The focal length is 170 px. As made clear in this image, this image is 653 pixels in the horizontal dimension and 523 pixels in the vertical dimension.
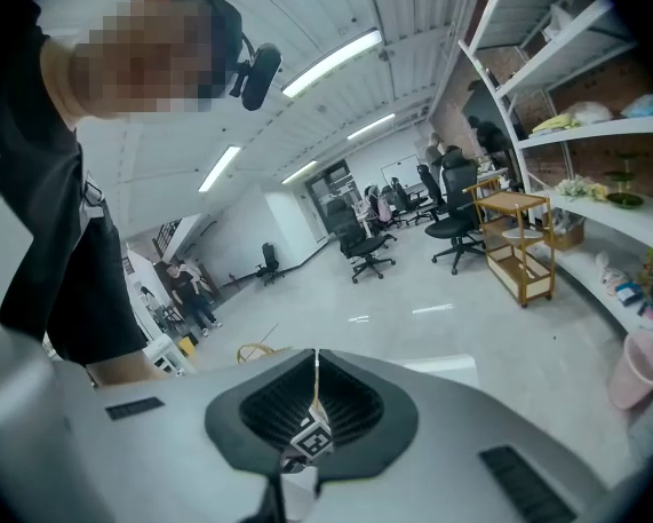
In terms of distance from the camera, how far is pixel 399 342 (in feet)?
3.770

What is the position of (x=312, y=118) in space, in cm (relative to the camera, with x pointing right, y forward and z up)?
(-23.8, 278.9, 274.6)

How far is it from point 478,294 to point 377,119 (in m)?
3.895

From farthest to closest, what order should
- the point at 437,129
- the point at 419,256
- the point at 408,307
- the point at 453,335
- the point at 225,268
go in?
the point at 225,268
the point at 437,129
the point at 419,256
the point at 408,307
the point at 453,335

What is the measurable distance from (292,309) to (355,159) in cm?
449.0

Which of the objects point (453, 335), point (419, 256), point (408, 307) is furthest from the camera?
point (419, 256)

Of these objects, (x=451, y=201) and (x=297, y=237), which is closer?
(x=451, y=201)

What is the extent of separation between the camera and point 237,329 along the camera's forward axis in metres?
2.673

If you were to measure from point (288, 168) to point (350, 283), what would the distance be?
384.3cm

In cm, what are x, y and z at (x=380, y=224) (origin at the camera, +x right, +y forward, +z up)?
(98.6, 308.3, 67.3)

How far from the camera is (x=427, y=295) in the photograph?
57.79 inches

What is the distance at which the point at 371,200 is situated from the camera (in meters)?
3.008

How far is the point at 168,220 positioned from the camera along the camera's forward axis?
3.120 meters

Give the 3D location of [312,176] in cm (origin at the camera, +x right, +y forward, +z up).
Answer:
(-40.4, 500.0, 259.2)

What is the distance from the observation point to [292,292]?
3.239 meters

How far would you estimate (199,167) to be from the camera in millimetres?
2420

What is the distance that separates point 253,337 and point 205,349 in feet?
3.793

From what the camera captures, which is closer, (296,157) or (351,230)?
(351,230)

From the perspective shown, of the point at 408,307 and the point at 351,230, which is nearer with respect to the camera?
the point at 408,307

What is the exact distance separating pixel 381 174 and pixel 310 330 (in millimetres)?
4693

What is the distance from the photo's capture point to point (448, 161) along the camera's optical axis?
1.540m

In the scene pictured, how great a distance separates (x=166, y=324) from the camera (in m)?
3.480

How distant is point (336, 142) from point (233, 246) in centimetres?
408.1
